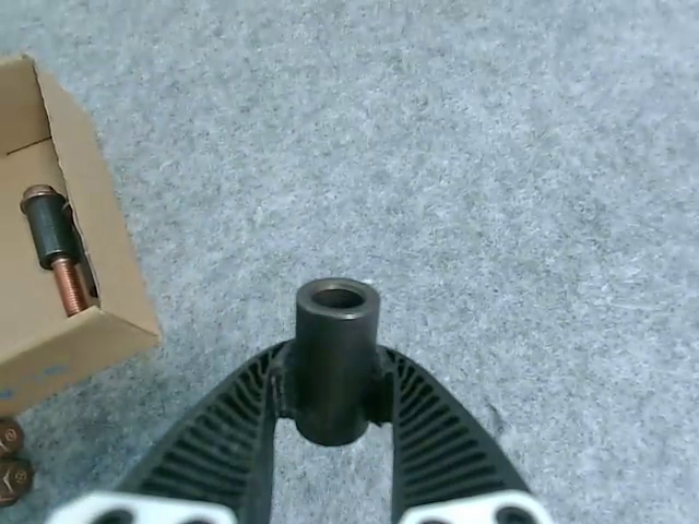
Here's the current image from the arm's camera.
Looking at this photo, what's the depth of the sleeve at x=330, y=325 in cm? 10.4
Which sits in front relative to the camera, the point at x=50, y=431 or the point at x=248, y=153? point at x=50, y=431
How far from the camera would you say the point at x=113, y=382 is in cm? 23.3
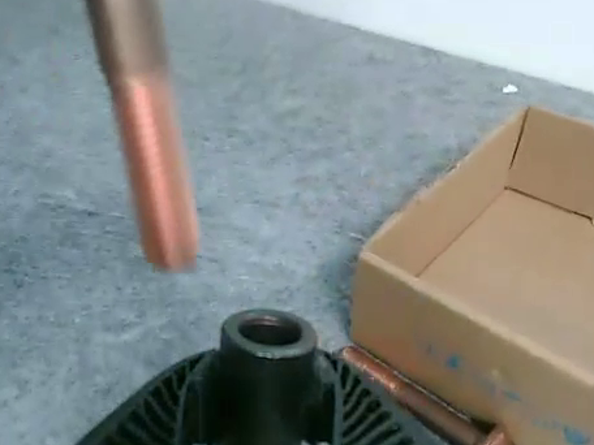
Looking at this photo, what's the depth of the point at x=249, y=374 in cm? 11.1
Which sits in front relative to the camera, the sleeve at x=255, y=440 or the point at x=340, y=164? sleeve at x=255, y=440
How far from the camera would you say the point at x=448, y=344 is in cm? 20.8
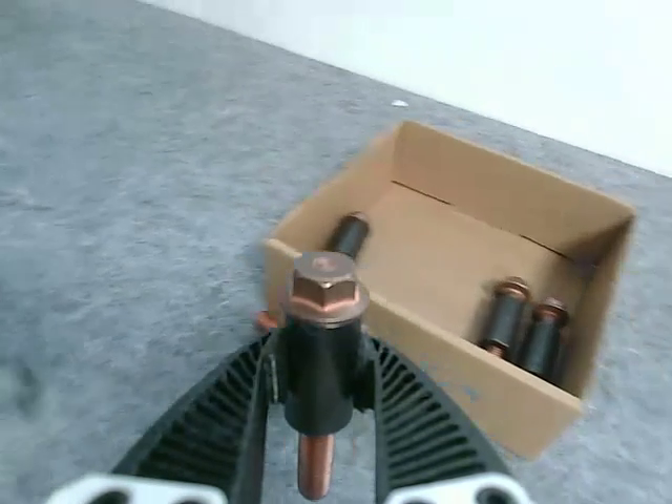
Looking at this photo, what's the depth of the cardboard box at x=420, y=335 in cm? 20.3
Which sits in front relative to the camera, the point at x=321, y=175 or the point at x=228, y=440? point at x=228, y=440
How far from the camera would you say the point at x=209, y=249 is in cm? 28.7
